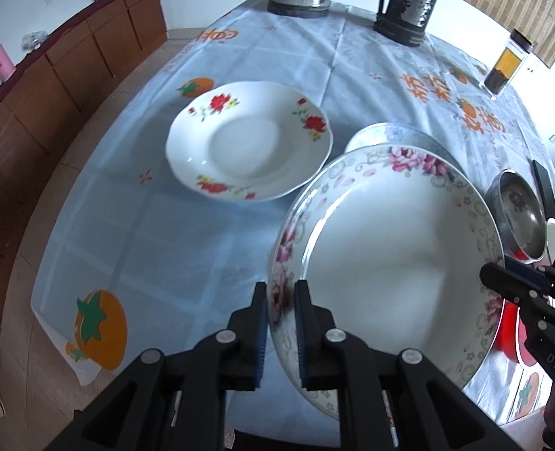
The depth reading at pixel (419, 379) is 53 millimeters.
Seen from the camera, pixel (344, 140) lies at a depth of 283 millimeters.
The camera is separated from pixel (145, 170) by 260 millimeters.
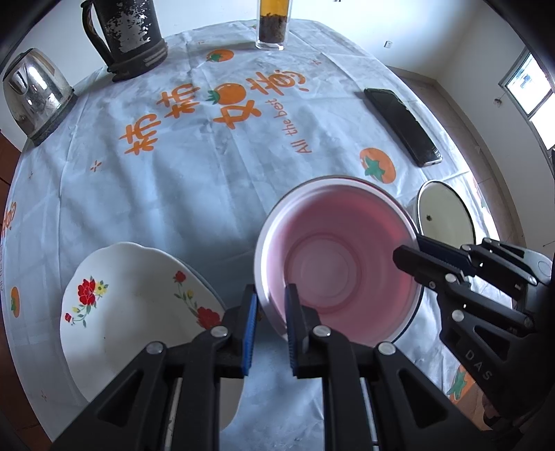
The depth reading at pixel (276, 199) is 203 millimeters.
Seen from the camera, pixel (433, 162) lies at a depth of 237 millimeters.
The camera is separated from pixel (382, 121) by 254 millimeters.
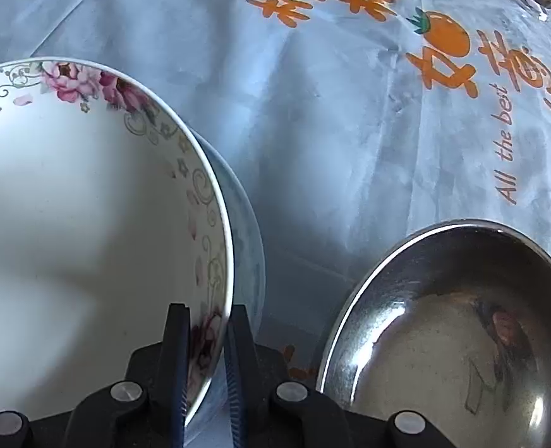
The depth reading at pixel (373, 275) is 122 millimeters.
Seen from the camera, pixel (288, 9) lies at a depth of 254 millimeters.
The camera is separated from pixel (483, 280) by 141 millimeters.
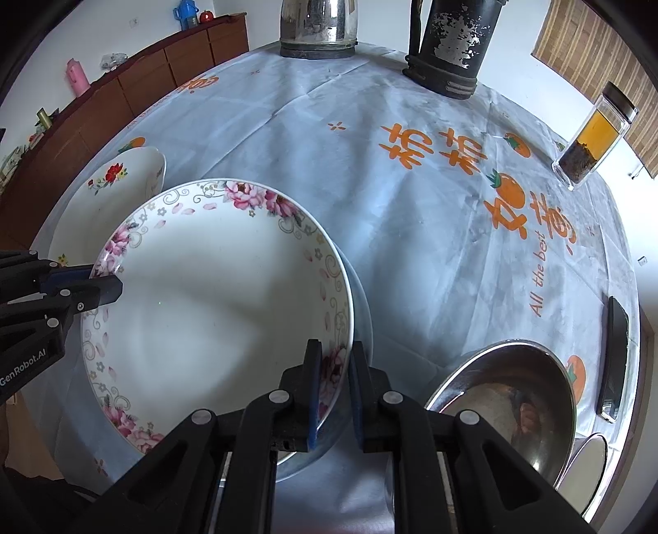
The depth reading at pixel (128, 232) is 127 millimeters.
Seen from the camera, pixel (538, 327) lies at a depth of 167 millimeters.
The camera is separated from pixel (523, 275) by 185 millimeters.
